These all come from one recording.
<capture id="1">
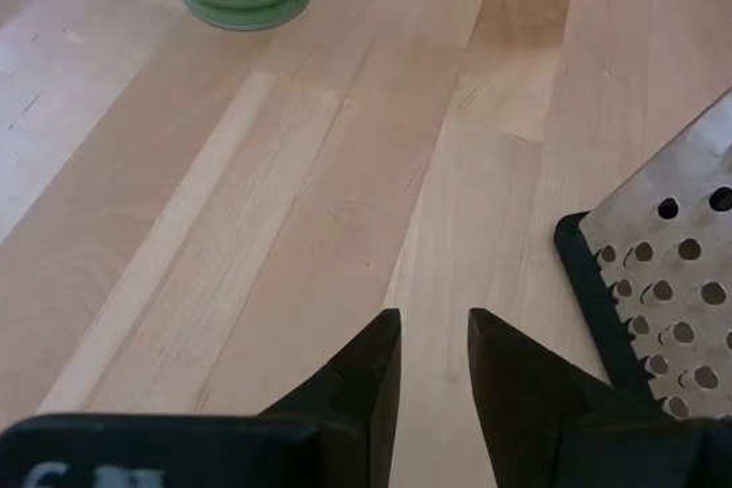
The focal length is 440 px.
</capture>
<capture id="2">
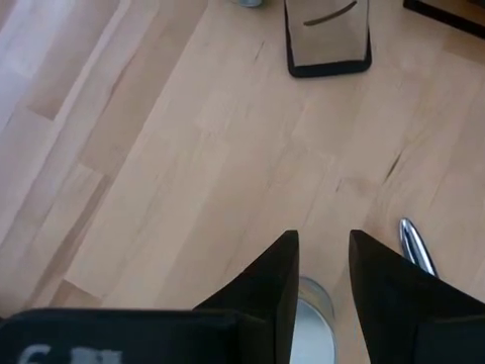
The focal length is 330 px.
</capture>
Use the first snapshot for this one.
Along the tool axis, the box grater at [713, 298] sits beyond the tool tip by 0.008 meters.
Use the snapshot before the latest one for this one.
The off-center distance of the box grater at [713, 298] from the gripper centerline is 0.075 meters to the right.
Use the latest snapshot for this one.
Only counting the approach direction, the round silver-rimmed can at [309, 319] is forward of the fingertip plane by 0.088 meters.
